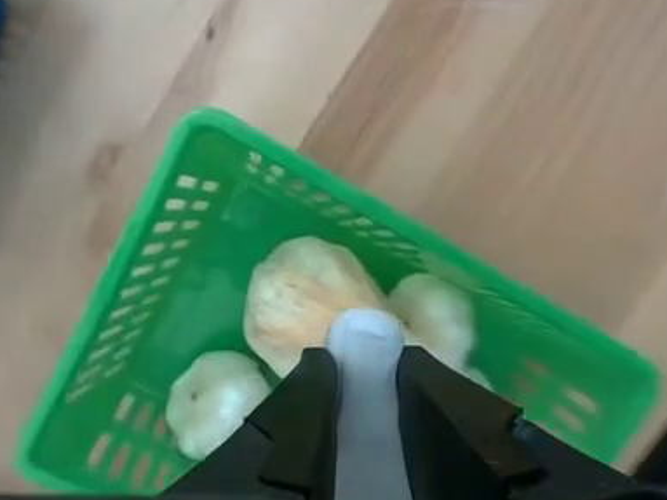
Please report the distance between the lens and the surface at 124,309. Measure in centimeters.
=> About 15.6 centimetres
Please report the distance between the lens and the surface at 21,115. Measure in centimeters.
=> About 18.4 centimetres
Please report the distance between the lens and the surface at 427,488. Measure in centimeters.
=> About 7.8 centimetres
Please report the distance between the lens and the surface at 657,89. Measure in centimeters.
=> About 20.8 centimetres
